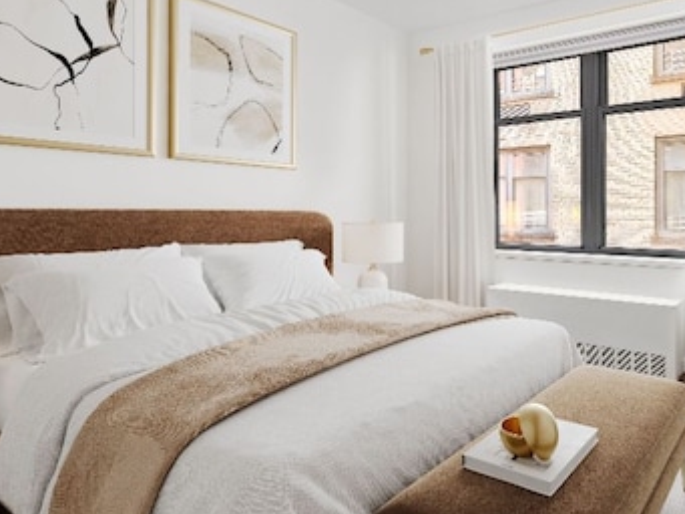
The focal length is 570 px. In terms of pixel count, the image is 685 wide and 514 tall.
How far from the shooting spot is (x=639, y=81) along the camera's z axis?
364 centimetres

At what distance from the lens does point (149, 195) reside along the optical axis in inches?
123

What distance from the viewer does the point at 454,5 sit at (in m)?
4.02

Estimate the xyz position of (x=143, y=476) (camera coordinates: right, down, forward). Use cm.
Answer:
(-42, 48, 135)

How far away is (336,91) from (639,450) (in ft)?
10.8

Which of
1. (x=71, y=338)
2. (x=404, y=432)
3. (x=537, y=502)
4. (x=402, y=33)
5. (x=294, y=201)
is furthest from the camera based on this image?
(x=402, y=33)

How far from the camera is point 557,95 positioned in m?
4.07

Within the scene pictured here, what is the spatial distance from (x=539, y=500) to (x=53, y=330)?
1814mm

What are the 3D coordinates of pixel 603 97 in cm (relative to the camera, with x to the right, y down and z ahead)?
(187, -115, 379)

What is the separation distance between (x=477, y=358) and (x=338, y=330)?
56cm

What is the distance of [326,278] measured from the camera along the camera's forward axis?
3191 millimetres

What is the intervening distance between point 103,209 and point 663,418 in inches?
101

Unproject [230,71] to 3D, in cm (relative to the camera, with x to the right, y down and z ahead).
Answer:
(-64, -111, 341)

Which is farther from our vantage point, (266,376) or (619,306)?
(619,306)

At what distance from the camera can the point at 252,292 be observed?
2.82 metres

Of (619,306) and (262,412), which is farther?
(619,306)

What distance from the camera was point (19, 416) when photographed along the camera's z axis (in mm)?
1924

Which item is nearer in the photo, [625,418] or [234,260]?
[625,418]

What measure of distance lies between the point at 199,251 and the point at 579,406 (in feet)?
6.65

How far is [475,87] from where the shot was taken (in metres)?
4.23

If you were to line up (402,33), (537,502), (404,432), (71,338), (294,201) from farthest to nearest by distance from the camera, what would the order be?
(402,33) → (294,201) → (71,338) → (404,432) → (537,502)

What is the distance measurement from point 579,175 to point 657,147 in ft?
1.87

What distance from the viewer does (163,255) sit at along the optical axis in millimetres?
2767
